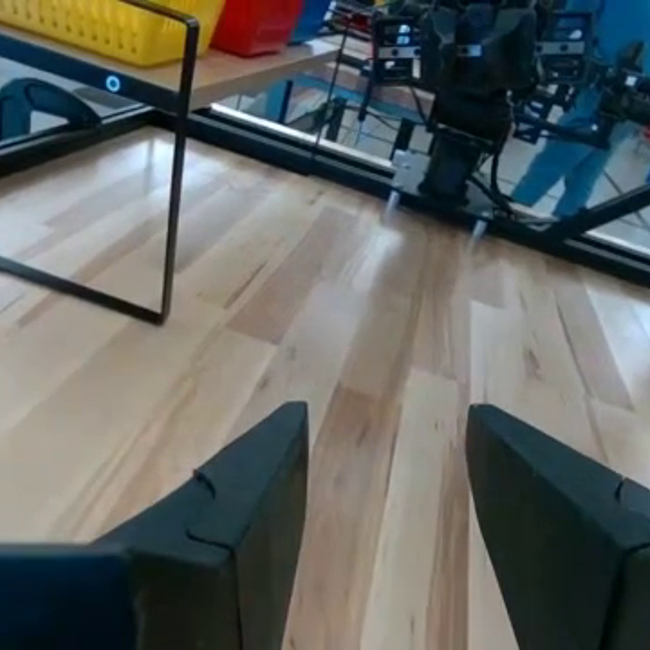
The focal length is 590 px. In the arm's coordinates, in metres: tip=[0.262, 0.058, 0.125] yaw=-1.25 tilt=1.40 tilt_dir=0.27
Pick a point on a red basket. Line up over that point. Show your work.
Red basket: pixel (246, 33)
Spot straight below the gripper: below the image
Gap right in the image ≈ -0.089 m
Gap up in the image ≈ 0.373 m
Image right, in the arm's axes = (cos(yaw), sin(yaw)) = (cos(-1.25), sin(-1.25)) = (0.315, -0.949)
Image up, in the arm's axes = (-sin(yaw), cos(yaw)) = (0.949, 0.315)
Move = gap right * image right + gap up * image up = -0.089 * (0.315, -0.949) + 0.373 * (0.949, 0.315) = (0.326, 0.202) m
New position = tip + move = (0.262, 0.058) + (0.326, 0.202) = (0.588, 0.260) m
Length of the move = sqrt(0.326^2 + 0.202^2) = 0.384 m
Already lined up (within 0.02 m)? 0.384 >= 0.02, so no
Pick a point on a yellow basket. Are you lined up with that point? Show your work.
Yellow basket: pixel (118, 29)
Spot straight below the gripper: below the image
Gap right in the image ≈ -0.137 m
Gap up in the image ≈ 0.249 m
Image right, in the arm's axes = (cos(yaw), sin(yaw)) = (cos(-1.25), sin(-1.25)) = (0.315, -0.949)
Image up, in the arm's axes = (-sin(yaw), cos(yaw)) = (0.949, 0.315)
Move = gap right * image right + gap up * image up = -0.137 * (0.315, -0.949) + 0.249 * (0.949, 0.315) = (0.193, 0.208) m
New position = tip + move = (0.262, 0.058) + (0.193, 0.208) = (0.455, 0.266) m
Length of the move = sqrt(0.193^2 + 0.208^2) = 0.284 m
Lined up (within 0.02 m)? 0.284 >= 0.02, so no
